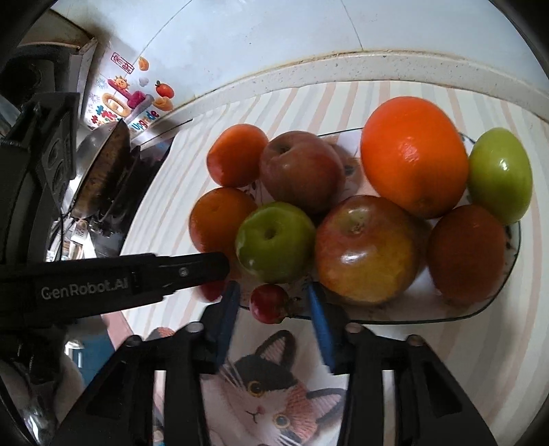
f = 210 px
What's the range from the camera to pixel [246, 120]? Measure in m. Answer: Around 0.31 m
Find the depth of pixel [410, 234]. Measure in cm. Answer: Around 9 cm
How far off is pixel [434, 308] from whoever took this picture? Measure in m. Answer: Around 0.11 m
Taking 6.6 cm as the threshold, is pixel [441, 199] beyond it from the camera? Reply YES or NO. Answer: YES
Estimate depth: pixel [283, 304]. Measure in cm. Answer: Around 12 cm
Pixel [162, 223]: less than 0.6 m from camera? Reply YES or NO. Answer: YES
